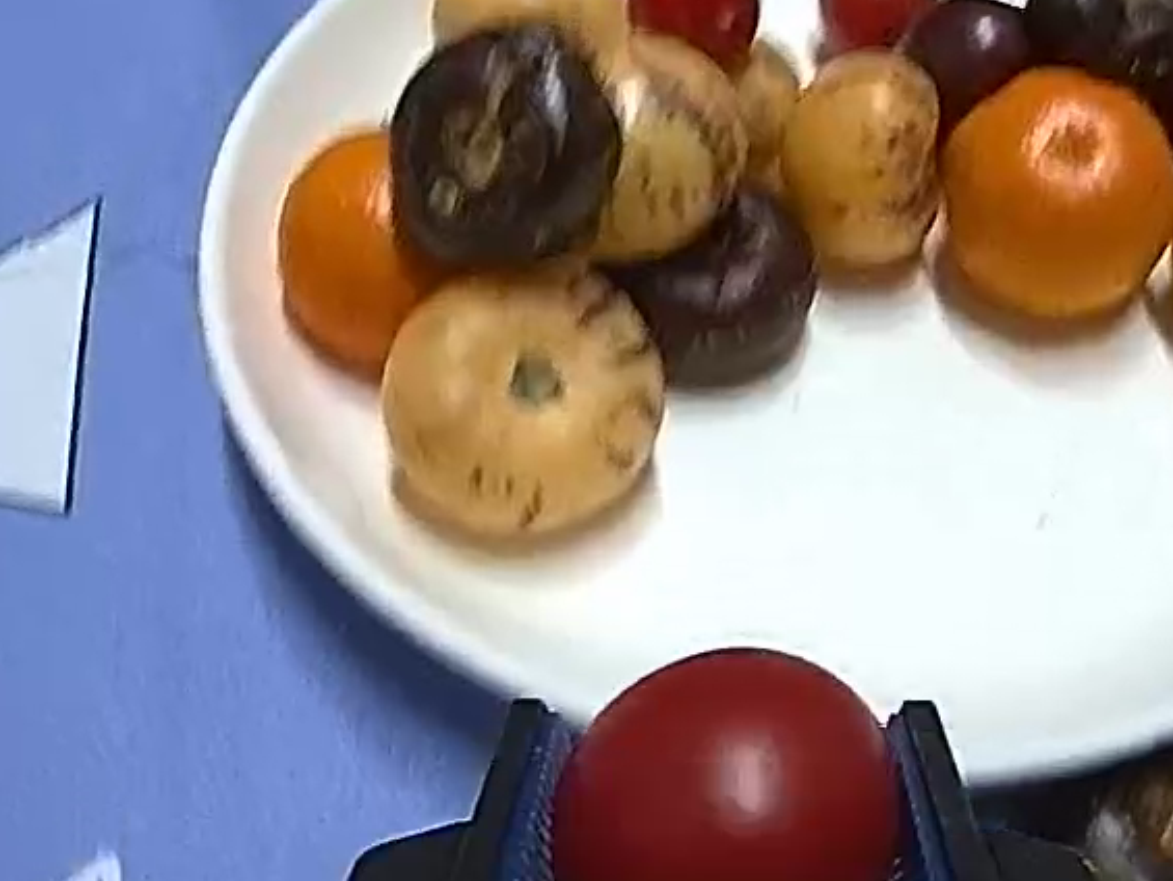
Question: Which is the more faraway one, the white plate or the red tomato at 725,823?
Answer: white plate

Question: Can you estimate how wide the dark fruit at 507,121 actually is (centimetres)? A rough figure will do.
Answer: 4

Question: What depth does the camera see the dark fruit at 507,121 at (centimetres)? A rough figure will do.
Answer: 19

